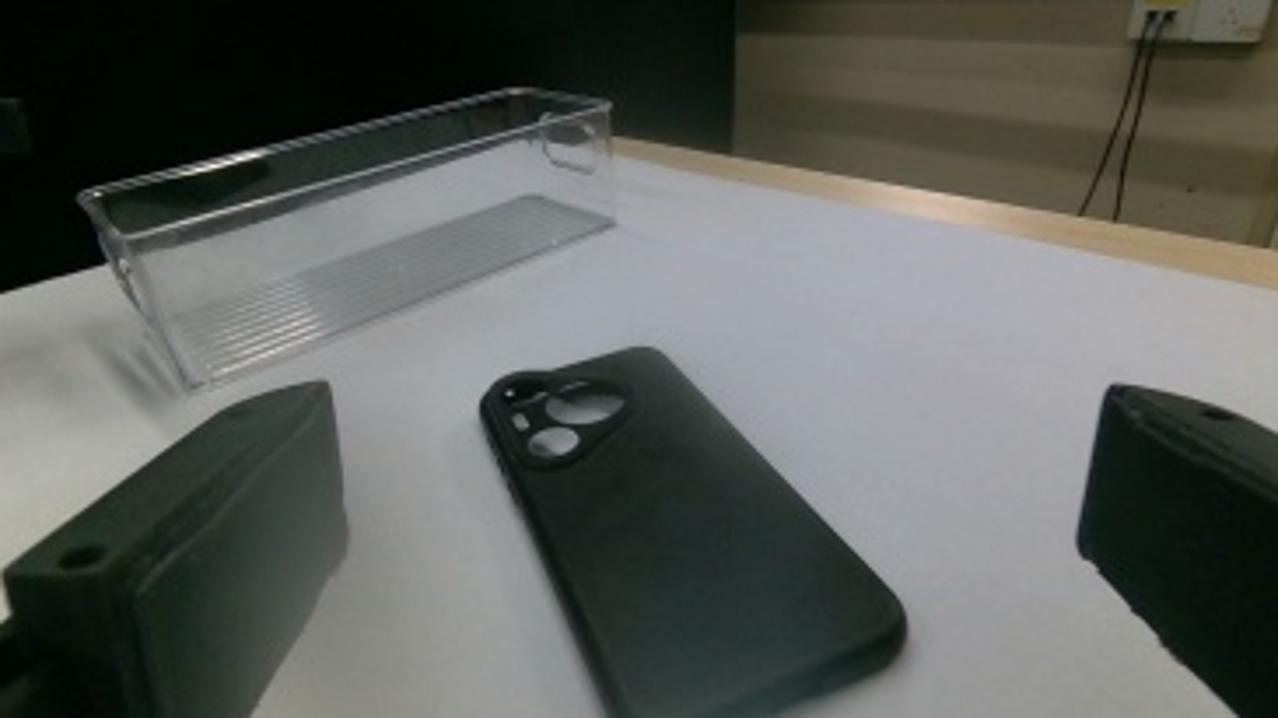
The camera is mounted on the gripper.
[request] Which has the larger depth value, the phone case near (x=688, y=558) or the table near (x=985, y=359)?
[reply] the table
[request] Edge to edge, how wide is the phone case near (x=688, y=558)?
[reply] 7.4 centimetres
